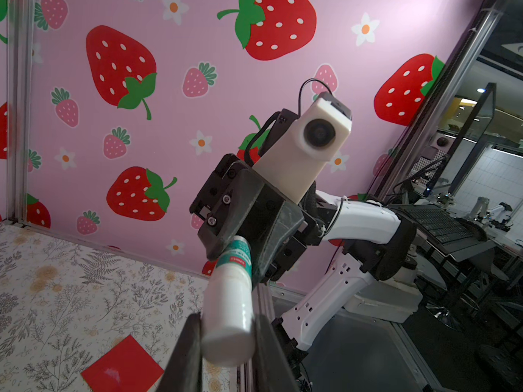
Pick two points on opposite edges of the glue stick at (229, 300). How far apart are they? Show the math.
Physical size ~ 1.8 cm
Endpoints: (203, 302), (252, 300)
Apparent size = sqrt((252 - 203)**2 + (302 - 300)**2) = 49 px
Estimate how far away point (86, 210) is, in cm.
74.7
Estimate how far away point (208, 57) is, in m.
0.602
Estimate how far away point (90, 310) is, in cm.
56.2
